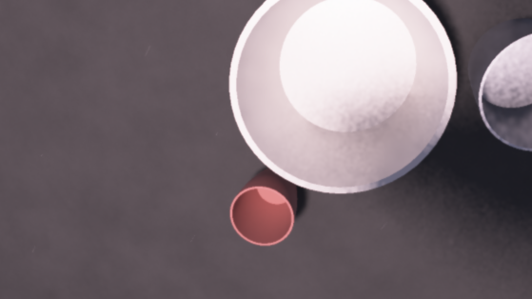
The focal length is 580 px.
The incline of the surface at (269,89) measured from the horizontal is 76°.
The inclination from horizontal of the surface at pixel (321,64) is 0°.
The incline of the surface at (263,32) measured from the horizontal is 79°.
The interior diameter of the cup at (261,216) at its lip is 4.7 centimeters.
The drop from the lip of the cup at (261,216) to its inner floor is 6.1 centimeters.
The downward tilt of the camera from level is 68°.
